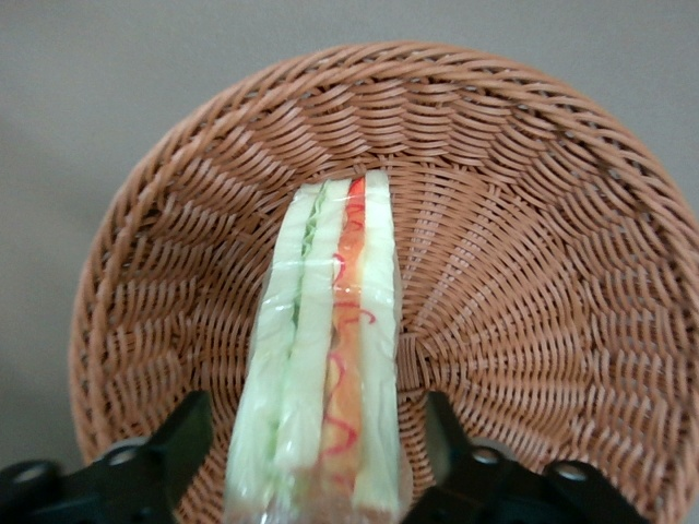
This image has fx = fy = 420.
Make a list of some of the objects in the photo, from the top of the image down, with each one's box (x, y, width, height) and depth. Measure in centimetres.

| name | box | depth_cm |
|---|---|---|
| brown wicker basket | [70, 43, 629, 480] | 22.3 |
| wrapped sandwich | [225, 171, 186, 352] | 12.0 |

